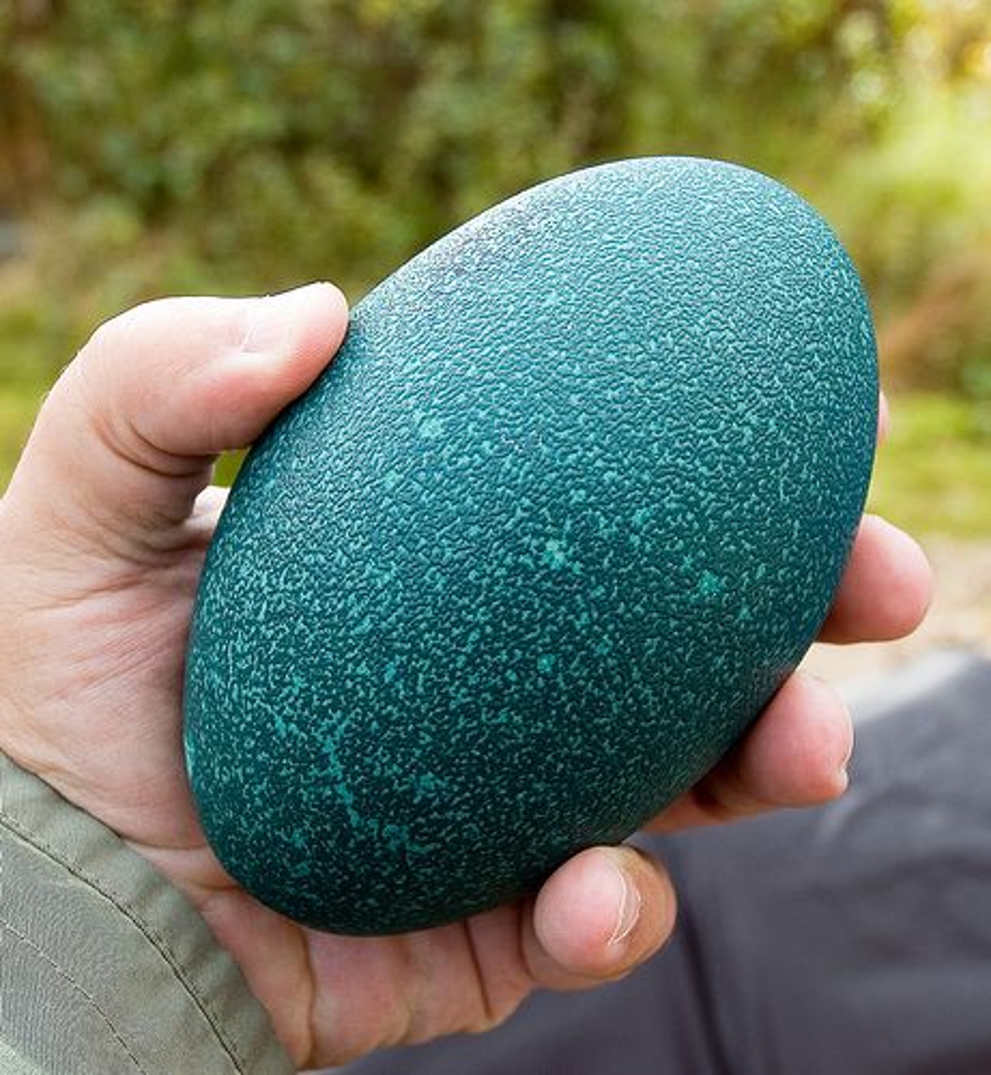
Quick one: is the large green egg seen at (527, 540) under 4 cm wide?
[A] Yes
[B] No

[B]

What is the true length of the large green egg seen at (527, 540), not its size in pixels?
[A] 13 cm
[B] 7 cm

[A]

